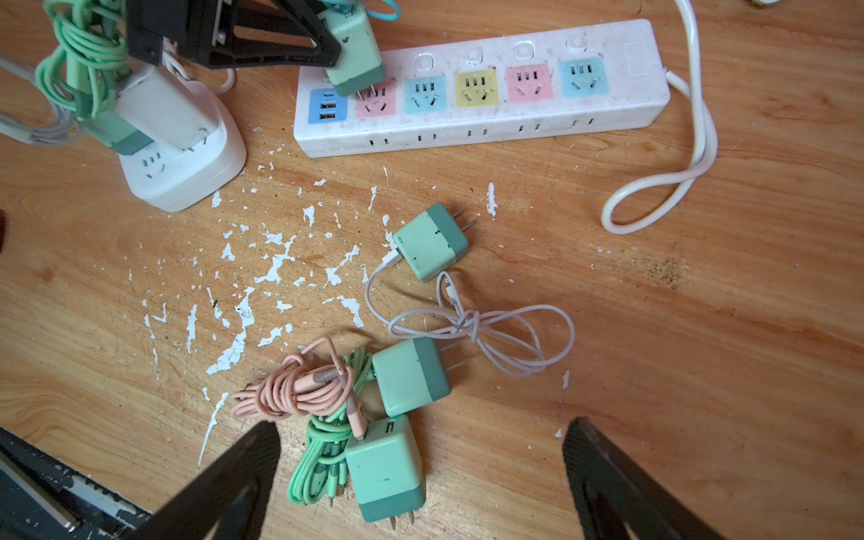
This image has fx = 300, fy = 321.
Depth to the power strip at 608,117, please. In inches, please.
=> 9.5 inches
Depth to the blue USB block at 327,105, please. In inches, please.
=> 10.3 inches
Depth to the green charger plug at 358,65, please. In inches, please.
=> 8.7 inches
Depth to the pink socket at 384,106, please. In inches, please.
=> 10.1 inches
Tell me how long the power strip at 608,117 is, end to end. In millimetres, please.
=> 299 millimetres
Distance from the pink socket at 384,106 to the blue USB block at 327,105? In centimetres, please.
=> 5.0 centimetres
